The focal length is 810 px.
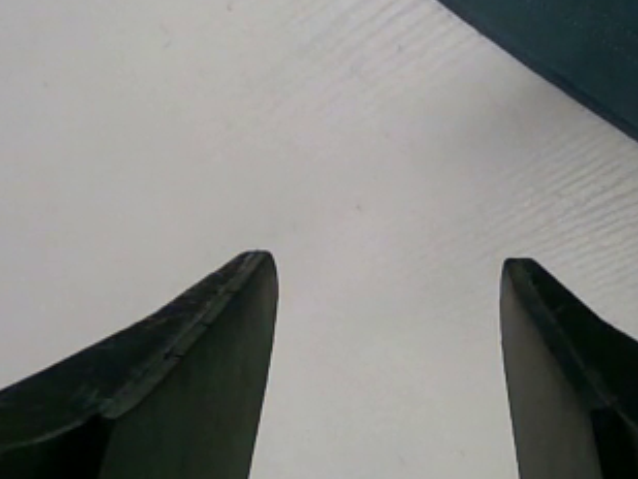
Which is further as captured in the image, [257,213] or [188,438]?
[257,213]

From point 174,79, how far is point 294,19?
52 mm

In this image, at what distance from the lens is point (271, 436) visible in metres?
0.334

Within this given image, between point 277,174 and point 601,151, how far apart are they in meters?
0.111

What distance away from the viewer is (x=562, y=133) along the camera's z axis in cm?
24.0

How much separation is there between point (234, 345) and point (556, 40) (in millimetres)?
153

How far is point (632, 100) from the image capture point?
0.227m

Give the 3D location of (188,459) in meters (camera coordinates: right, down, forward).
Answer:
(-0.015, 0.025, 0.098)

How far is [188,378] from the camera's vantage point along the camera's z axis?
0.099 m

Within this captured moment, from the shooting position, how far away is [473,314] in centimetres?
27.7

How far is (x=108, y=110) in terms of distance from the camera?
30.2 centimetres

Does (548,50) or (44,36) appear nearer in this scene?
(548,50)

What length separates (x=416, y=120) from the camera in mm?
257

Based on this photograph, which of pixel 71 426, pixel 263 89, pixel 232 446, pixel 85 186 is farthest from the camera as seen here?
pixel 85 186

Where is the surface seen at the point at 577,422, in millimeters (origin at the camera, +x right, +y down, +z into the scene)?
(27, 19, 83)

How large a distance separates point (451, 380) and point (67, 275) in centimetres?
16.1

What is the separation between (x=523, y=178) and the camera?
25.1 cm

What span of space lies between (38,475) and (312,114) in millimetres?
219

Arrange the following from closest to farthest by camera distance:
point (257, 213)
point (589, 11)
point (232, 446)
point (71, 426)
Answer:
point (71, 426), point (232, 446), point (589, 11), point (257, 213)

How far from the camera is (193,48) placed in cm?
27.8

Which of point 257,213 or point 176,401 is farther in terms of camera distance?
point 257,213

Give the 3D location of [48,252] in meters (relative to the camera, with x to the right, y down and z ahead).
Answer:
(-0.108, 0.005, 0.341)

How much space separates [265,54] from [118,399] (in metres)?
0.198
